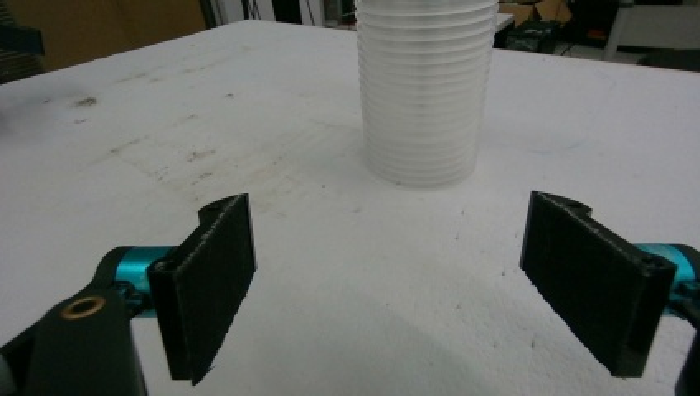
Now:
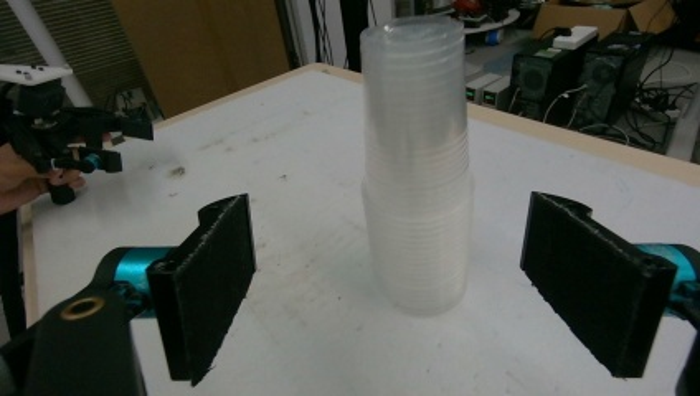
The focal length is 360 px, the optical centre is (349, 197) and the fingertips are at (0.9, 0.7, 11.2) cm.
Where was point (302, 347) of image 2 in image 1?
[285, 237]
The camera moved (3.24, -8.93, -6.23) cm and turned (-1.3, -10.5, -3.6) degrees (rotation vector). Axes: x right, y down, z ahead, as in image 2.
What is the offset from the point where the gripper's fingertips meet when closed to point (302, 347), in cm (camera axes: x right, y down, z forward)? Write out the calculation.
In image 1: (285, 237)
Lens distortion: small
Without the rotation = (285, 237) rotated by (1.3, 10.5, 3.6) degrees = (350, 226)
Shift in y = 226 - 347 = -121 px
Pixels from centre = 226 - 197 = 29 px
Depth = (focal length · move down - pixels from centre · move ahead) / shift = (360 · (-8.93) - 29 · (-6.23)) / (-121) = (-3214.8 - (-180.67)) / (-121) = -3034.13 / (-121) = 25.1 cm
Right of the camera = (x - centre x) · depth / focal length = (302 - 349) · 25.1 / 360 = -3.3 cm
Down from the camera = (y - centre y) · depth / focal length = (347 - 197) · 25.1 / 360 = 10.5 cm
Offset = (right, down, depth) - fingertips = (-3.3, 10.5, 25.1) - (0.9, 0.7, 11.2) = (-4.2, 9.8, 13.9) cm
Between the fingers? no
